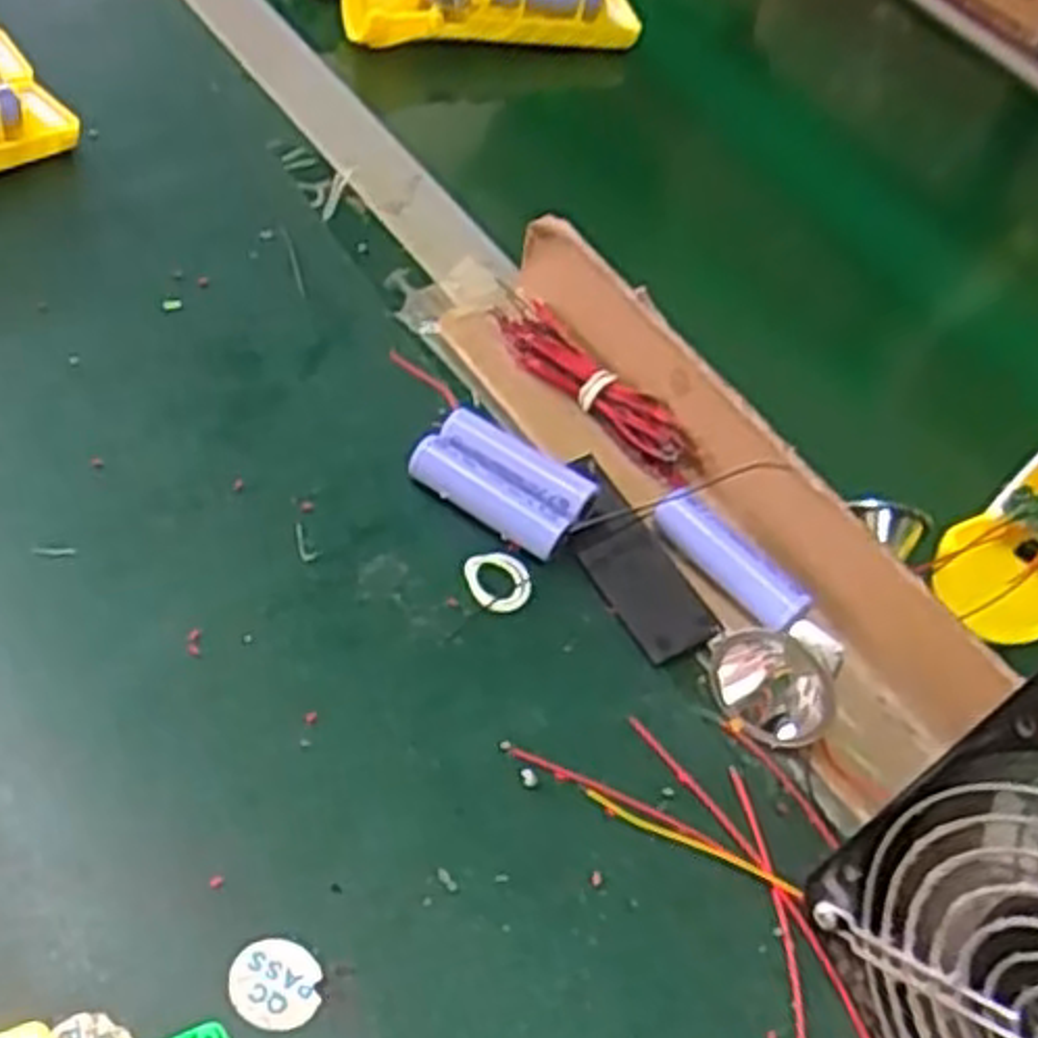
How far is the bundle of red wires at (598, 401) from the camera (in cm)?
48.4
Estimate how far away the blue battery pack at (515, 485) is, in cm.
45.6
